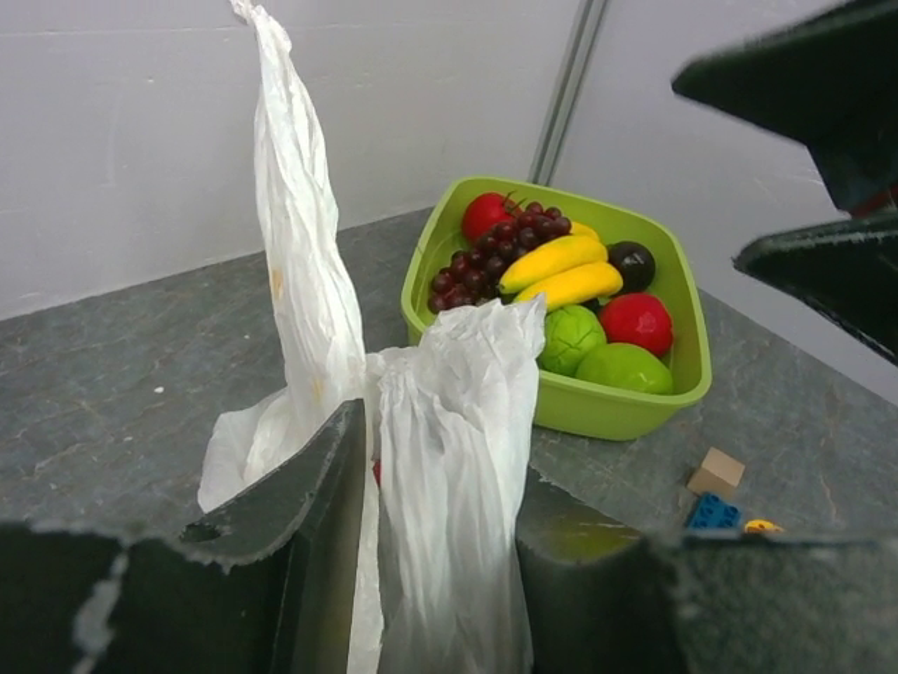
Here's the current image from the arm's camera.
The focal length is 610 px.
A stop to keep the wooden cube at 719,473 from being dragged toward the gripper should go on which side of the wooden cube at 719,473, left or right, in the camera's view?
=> left
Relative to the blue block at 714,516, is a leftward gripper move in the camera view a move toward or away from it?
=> away from
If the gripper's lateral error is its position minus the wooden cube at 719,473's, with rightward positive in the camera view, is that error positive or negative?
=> negative
